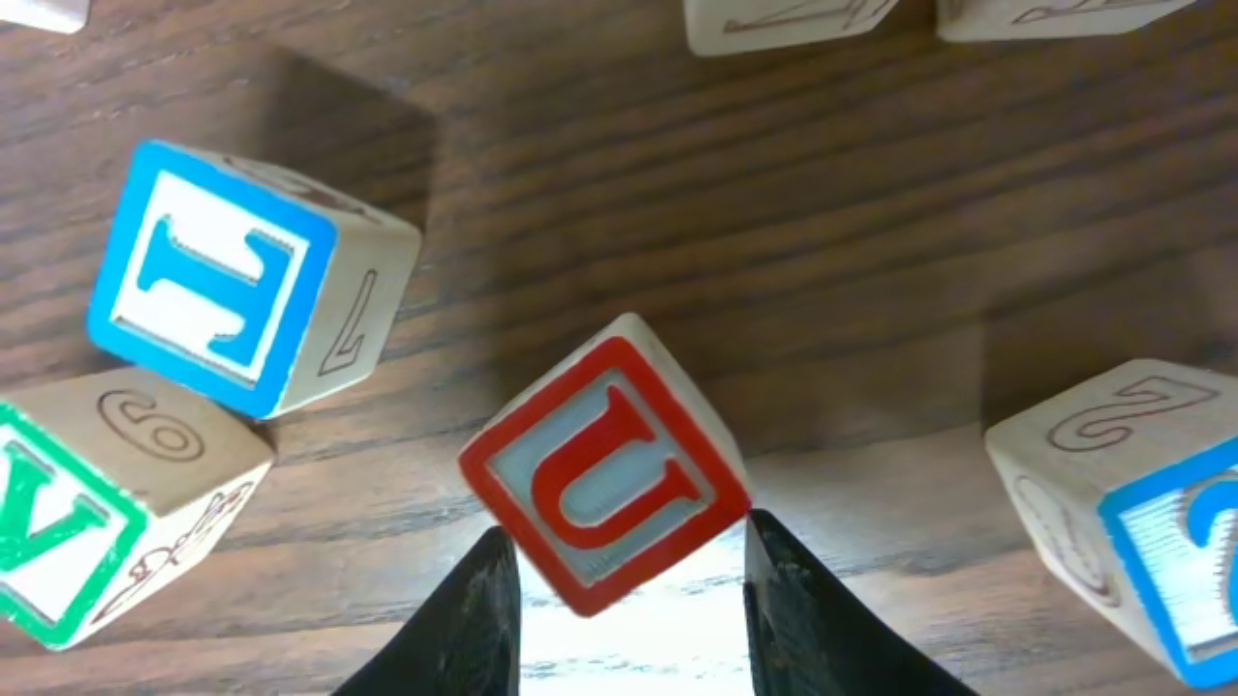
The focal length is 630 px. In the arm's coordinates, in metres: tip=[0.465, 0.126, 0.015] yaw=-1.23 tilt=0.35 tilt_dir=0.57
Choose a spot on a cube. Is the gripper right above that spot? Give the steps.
Cube: pixel (604, 464)
Where the gripper would land: (611, 575)
Gap right in the image ≈ 0.001 m
Gap up in the image ≈ 0.020 m
Image right, in the arm's axes = (cos(yaw), sin(yaw)) = (cos(-1.23), sin(-1.23)) = (0.334, -0.942)
Image up, in the arm's axes = (-sin(yaw), cos(yaw)) = (0.942, 0.334)
Move = gap right · image right + gap up · image up = 0.001 · (0.334, -0.942) + 0.020 · (0.942, 0.334) = (0.019, 0.006) m
Goal = tip + move = (0.465, 0.126) + (0.019, 0.006) = (0.484, 0.132) m
Distance to move = √(0.019² + 0.006²) = 0.01992 m
Lined up (within 0.02 m)? 0.01992 < 0.02, so yes
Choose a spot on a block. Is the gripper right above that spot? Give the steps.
Block: pixel (256, 271)
Where the gripper would land: (611, 575)
Gap right in the image ≈ -0.047 m
Gap up in the image ≈ 0.045 m
Image right, in the arm's axes = (cos(yaw), sin(yaw)) = (cos(-1.23), sin(-1.23)) = (0.334, -0.942)
Image up, in the arm's axes = (-sin(yaw), cos(yaw)) = (0.942, 0.334)
Move = gap right · image right + gap up · image up = -0.047 · (0.334, -0.942) + 0.045 · (0.942, 0.334) = (0.027, 0.059) m
Goal = tip + move = (0.465, 0.126) + (0.027, 0.059) = (0.492, 0.185) m
Distance to move = √(0.027² + 0.059²) = 0.065 m
Lined up (within 0.02 m)? 0.065 ≥ 0.02, so no
